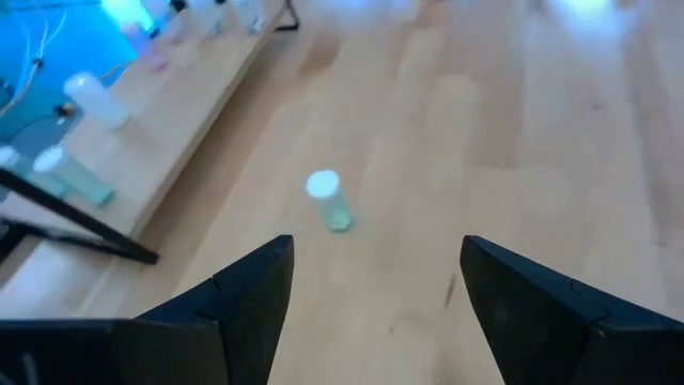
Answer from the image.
| depth reading for the small green-tinted translucent bottle at [330, 200] (metres) | 0.272 |
| relative depth point [231, 200] wrt point [590, 268] (metres) | 0.116 |
| camera-to-point [233, 196] distance (metres) | 0.371 |
| depth to point [360, 295] (metres) | 0.279 |
| point [450, 259] z-depth (metres) | 0.279 |
| depth order point [465, 86] vs point [358, 302] - farther | point [465, 86] |
